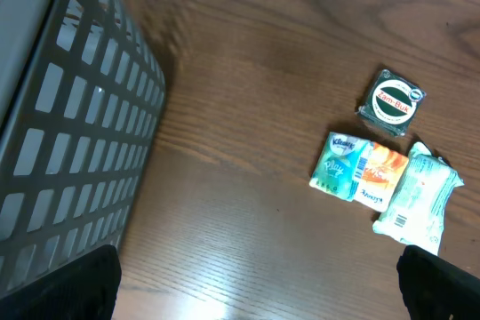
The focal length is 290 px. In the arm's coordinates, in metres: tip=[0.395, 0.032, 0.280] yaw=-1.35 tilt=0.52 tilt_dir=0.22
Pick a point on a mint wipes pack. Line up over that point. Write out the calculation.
Mint wipes pack: pixel (346, 152)
Spot straight below the gripper: (255, 200)
Error right in the image ≈ 0.107 m
Error up in the image ≈ 0.060 m
Image right, in the arm's axes = (cos(yaw), sin(yaw)) = (cos(-1.35), sin(-1.35)) = (0.219, -0.976)
Image up, in the arm's axes = (-sin(yaw), cos(yaw)) = (0.976, 0.219)
Move = error right × image right + error up × image up = 0.107 × (0.219, -0.976) + 0.060 × (0.976, 0.219) = (0.082, -0.091) m
Target = tip + move = (0.395, 0.032) + (0.082, -0.091) = (0.477, -0.059) m
Distance to move = √(0.082² + (-0.091)²) = 0.122 m
Lined up to begin with (within 0.02 m)? 0.122 ≥ 0.02, so no
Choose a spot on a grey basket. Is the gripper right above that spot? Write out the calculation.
Grey basket: pixel (68, 81)
Spot straight below the gripper: (255, 200)
Error right in the image ≈ -0.110 m
Error up in the image ≈ 0.084 m
Image right, in the arm's axes = (cos(yaw), sin(yaw)) = (cos(-1.35), sin(-1.35)) = (0.219, -0.976)
Image up, in the arm's axes = (-sin(yaw), cos(yaw)) = (0.976, 0.219)
Move = error right × image right + error up × image up = -0.110 × (0.219, -0.976) + 0.084 × (0.976, 0.219) = (0.058, 0.126) m
Target = tip + move = (0.395, 0.032) + (0.058, 0.126) = (0.453, 0.158) m
Distance to move = √(0.058² + 0.126²) = 0.139 m
Lined up (within 0.02 m)? 0.139 ≥ 0.02, so no
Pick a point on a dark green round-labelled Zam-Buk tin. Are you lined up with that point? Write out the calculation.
Dark green round-labelled Zam-Buk tin: pixel (395, 97)
Spot straight below the gripper: (255, 200)
Error right in the image ≈ 0.174 m
Error up in the image ≈ 0.131 m
Image right, in the arm's axes = (cos(yaw), sin(yaw)) = (cos(-1.35), sin(-1.35)) = (0.219, -0.976)
Image up, in the arm's axes = (-sin(yaw), cos(yaw)) = (0.976, 0.219)
Move = error right × image right + error up × image up = 0.174 × (0.219, -0.976) + 0.131 × (0.976, 0.219) = (0.166, -0.141) m
Target = tip + move = (0.395, 0.032) + (0.166, -0.141) = (0.561, -0.109) m
Distance to move = √(0.166² + (-0.141)²) = 0.218 m
Lined up (within 0.02 m)? 0.218 ≥ 0.02, so no
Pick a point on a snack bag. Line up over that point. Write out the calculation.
Snack bag: pixel (411, 221)
Spot straight below the gripper: (255, 200)
Error right in the image ≈ 0.189 m
Error up in the image ≈ -0.023 m
Image right, in the arm's axes = (cos(yaw), sin(yaw)) = (cos(-1.35), sin(-1.35)) = (0.219, -0.976)
Image up, in the arm's axes = (-sin(yaw), cos(yaw)) = (0.976, 0.219)
Move = error right × image right + error up × image up = 0.189 × (0.219, -0.976) + (-0.023) × (0.976, 0.219) = (0.019, -0.190) m
Target = tip + move = (0.395, 0.032) + (0.019, -0.190) = (0.414, -0.158) m
Distance to move = √(0.019² + (-0.190)²) = 0.191 m
Lined up to begin with (within 0.02 m)? 0.191 ≥ 0.02, so no
